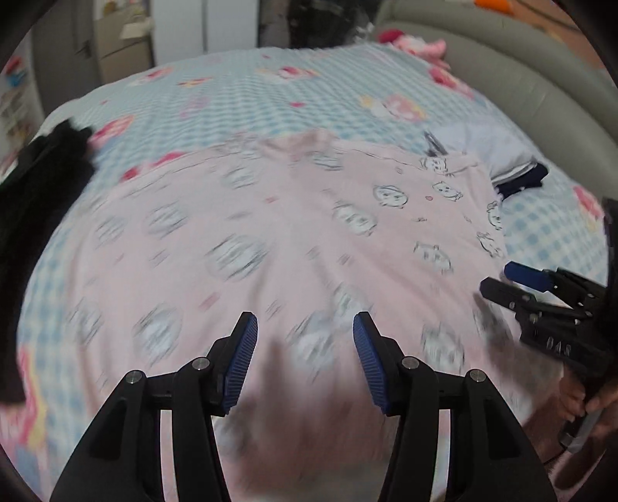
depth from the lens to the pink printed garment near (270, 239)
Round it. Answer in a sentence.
The pink printed garment near (270, 239) is at a depth of 0.20 metres.
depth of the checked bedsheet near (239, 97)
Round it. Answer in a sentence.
The checked bedsheet near (239, 97) is at a depth of 0.43 metres.
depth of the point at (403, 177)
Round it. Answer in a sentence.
The point at (403, 177) is at a depth of 0.28 metres.
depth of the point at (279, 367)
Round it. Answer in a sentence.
The point at (279, 367) is at a depth of 0.14 metres.
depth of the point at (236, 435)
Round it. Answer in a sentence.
The point at (236, 435) is at a depth of 0.11 metres.
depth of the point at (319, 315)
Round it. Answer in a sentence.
The point at (319, 315) is at a depth of 0.17 metres.
